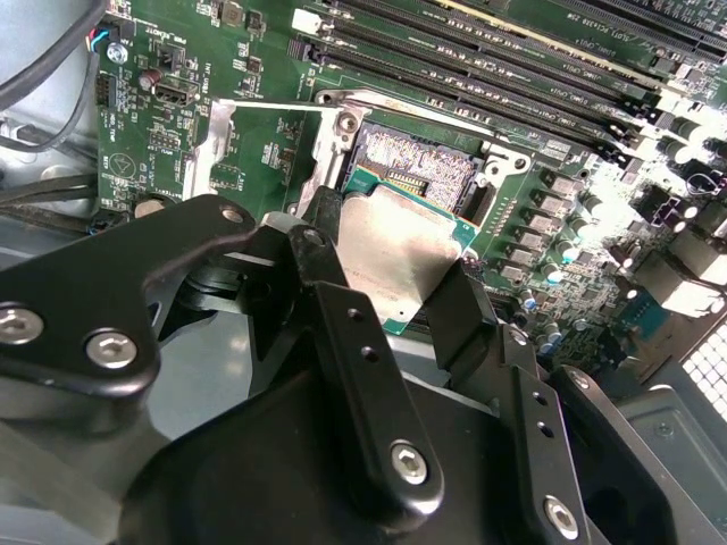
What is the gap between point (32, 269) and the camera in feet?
0.227

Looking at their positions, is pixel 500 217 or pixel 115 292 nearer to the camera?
pixel 115 292

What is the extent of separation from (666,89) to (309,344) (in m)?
0.177

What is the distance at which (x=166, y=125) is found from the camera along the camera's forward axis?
0.202m

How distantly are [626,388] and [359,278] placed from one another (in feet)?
0.653

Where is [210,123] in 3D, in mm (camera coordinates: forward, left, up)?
(152, 51, 50)

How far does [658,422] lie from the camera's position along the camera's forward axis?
0.218m

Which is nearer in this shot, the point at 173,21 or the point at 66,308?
the point at 66,308

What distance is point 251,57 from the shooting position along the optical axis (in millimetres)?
185

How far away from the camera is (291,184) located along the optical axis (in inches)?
8.54

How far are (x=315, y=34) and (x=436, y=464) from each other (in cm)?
16.4

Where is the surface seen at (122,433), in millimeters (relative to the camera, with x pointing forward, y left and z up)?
(63, 34, -23)

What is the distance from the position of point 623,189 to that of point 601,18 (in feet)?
0.263

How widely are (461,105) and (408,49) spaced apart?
33 millimetres

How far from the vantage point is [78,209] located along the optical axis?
0.793 feet

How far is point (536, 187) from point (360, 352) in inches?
6.69

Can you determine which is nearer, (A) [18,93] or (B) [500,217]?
(A) [18,93]

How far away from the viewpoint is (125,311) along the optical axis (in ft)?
0.230

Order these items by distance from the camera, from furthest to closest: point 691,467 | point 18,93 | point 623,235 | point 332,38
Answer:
point 623,235 > point 691,467 > point 332,38 > point 18,93

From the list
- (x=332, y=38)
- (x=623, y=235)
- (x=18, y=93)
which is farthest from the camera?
(x=623, y=235)

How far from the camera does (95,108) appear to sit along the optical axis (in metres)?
0.211

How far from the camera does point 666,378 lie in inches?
9.34

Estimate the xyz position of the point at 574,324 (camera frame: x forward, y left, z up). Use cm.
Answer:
(26.4, -12.5, -3.2)
